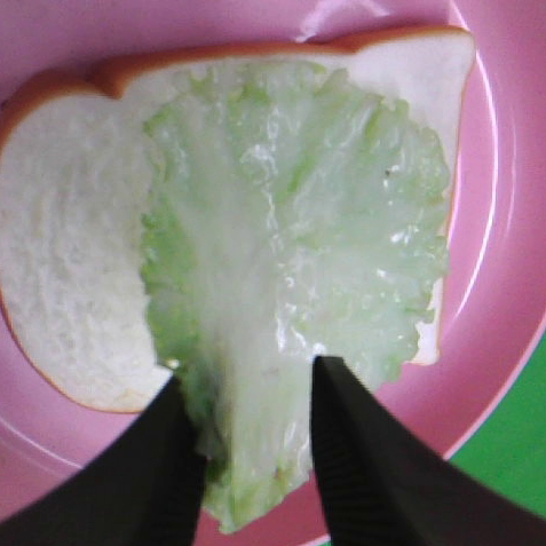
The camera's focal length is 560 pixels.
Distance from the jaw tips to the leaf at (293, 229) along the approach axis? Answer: 9 mm
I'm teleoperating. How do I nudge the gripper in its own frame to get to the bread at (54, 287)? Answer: left 49 mm, then up 14 mm, then forward 26 mm
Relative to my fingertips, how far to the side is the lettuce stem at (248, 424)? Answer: left 2 mm
